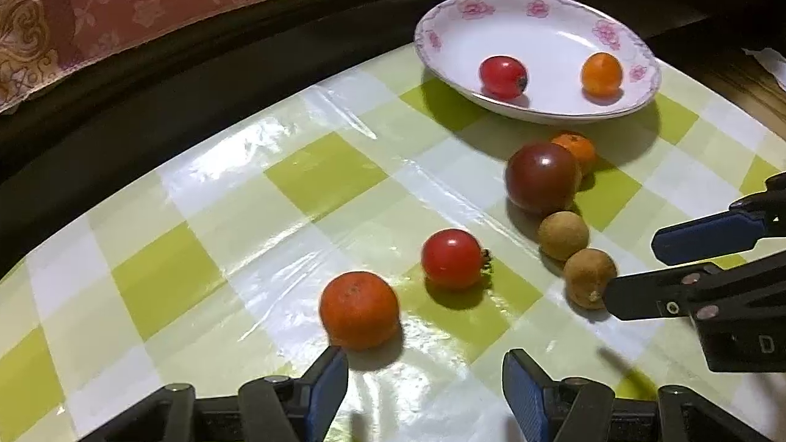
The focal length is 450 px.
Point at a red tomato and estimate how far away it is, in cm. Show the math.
Pixel: (452, 256)
Endpoints: (422, 252), (482, 265)
Size in pixels = sqrt((482 - 422)**2 + (265 - 252)**2) = 61 px
Physical size ~ 2.9 cm
Depth = focal length * physical size / size in pixels = 450 * 2.9 / 61 = 21.4 cm
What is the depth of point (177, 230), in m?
0.236
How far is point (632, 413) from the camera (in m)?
0.093
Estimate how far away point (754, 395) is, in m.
0.176
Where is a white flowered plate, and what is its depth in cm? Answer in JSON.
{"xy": [550, 33], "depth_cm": 34.9}
